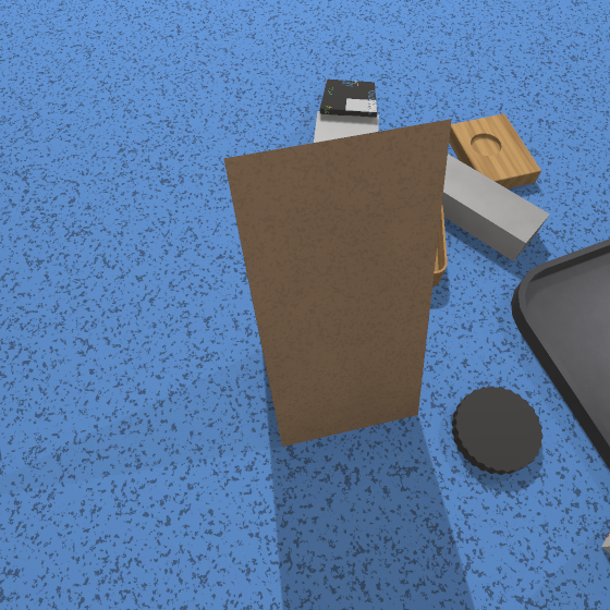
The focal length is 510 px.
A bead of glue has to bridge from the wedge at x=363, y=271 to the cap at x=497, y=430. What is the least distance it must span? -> about 22 mm
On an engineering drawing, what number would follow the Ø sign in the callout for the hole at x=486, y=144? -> about 26 mm
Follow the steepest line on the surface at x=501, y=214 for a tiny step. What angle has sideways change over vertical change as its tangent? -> about 90°
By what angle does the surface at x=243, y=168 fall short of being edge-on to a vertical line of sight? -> about 21°
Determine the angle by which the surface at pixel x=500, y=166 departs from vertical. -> about 90°
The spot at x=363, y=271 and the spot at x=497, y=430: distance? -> about 150 mm
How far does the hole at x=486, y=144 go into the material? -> about 4 mm
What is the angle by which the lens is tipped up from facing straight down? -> about 28°
